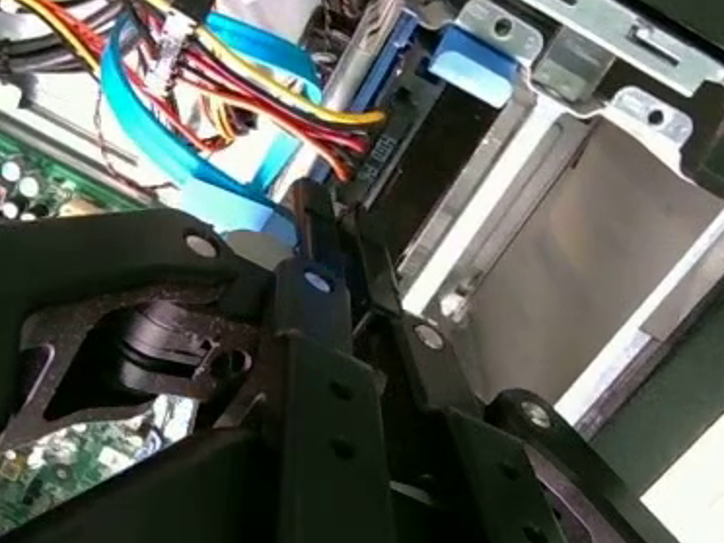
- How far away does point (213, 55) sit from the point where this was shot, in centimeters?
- 15.5 centimeters
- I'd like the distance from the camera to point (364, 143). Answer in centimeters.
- 16.7 centimeters
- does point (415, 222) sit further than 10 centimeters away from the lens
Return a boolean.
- True
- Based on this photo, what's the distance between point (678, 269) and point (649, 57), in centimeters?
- 4.4 centimeters
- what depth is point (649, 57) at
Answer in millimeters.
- 147 millimeters
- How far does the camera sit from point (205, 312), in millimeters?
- 109 millimeters
